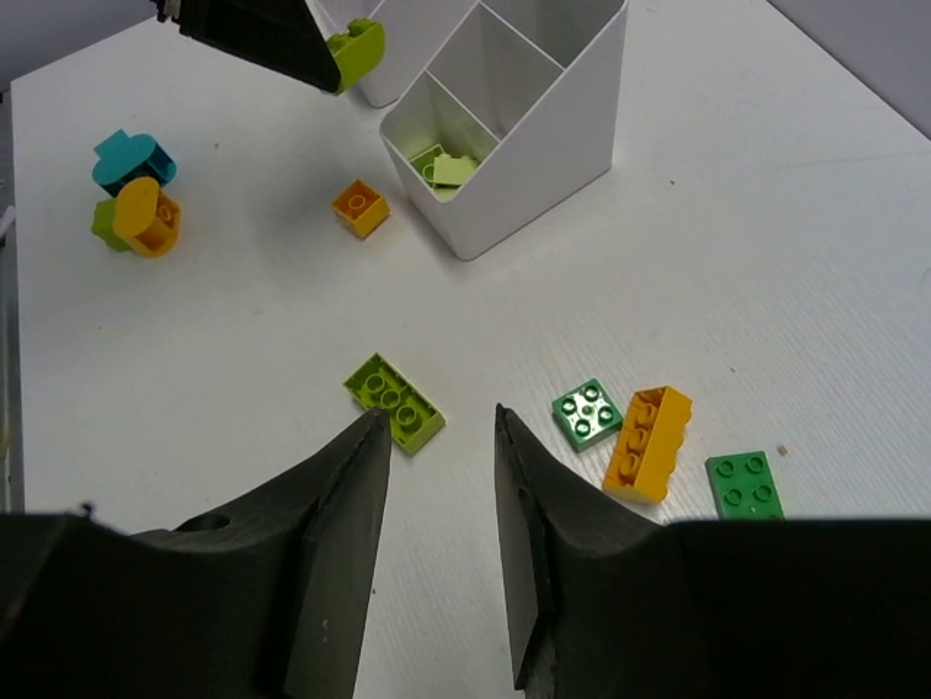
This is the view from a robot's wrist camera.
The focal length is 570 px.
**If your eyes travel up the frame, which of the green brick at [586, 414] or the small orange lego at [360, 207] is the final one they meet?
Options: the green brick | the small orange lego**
the small orange lego

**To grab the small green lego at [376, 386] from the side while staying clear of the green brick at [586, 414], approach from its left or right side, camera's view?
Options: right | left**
left

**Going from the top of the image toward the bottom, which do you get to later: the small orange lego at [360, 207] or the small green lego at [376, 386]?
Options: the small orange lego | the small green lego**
the small green lego

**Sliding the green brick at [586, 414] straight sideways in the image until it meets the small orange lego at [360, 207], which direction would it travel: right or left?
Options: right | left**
left

